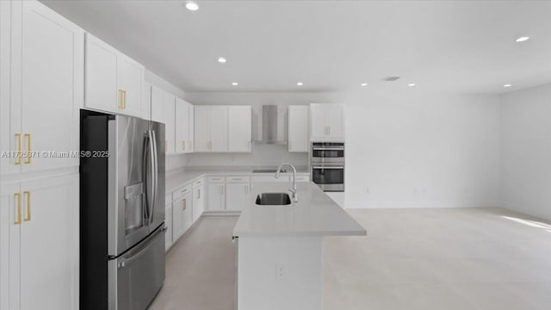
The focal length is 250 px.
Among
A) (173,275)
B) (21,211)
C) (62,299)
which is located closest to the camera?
(21,211)

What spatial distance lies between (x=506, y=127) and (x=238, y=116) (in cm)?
615

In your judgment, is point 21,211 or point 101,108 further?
point 101,108

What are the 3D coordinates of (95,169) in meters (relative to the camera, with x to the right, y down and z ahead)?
(-1.29, 0.10, 1.80)

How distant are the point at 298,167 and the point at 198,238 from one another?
104 inches

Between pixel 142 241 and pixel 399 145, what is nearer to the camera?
pixel 142 241

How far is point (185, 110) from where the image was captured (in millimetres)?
4824

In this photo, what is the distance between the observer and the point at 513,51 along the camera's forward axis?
127 inches

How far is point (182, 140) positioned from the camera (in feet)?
15.2

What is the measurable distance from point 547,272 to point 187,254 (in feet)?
14.5

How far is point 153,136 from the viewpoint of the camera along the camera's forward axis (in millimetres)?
2318

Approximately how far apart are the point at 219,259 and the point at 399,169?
184 inches

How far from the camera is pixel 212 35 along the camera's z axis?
2.76 metres

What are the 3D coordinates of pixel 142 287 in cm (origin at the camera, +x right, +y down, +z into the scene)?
(-114, 113, 214)

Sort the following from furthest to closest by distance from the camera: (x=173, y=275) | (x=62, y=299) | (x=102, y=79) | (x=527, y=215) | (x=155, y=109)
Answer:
(x=527, y=215) > (x=155, y=109) > (x=173, y=275) > (x=102, y=79) > (x=62, y=299)

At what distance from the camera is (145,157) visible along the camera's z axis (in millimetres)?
2166

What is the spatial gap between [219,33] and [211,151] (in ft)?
10.1

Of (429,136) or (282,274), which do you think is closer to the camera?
(282,274)

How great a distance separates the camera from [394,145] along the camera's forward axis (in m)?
5.95

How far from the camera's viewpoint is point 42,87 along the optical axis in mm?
1454

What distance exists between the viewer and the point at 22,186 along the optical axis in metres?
1.36

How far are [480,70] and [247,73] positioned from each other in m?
3.77

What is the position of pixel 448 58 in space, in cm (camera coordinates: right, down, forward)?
(243, -134, 351)
